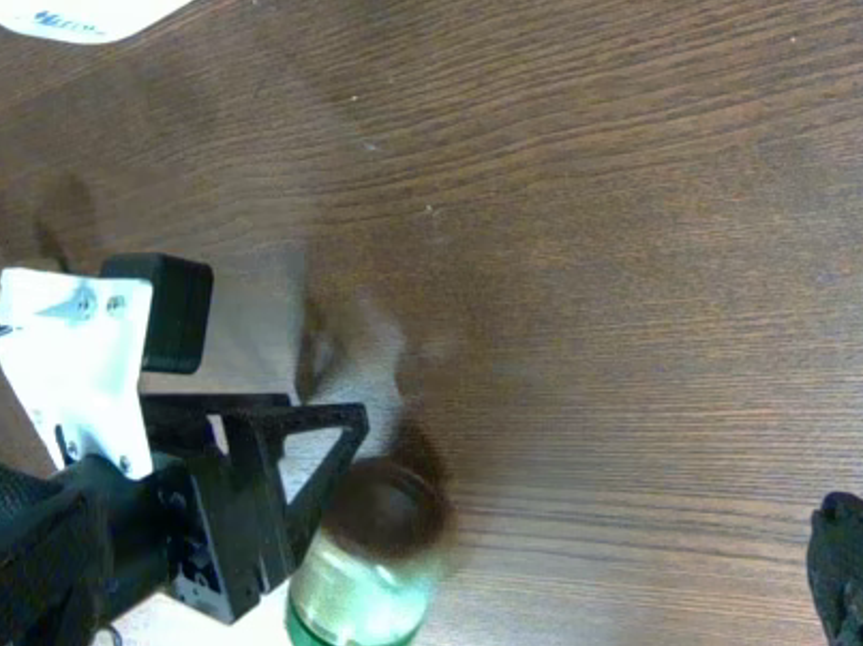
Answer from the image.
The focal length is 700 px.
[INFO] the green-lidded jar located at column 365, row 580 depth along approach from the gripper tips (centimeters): 14.9
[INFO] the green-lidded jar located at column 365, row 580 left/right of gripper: left
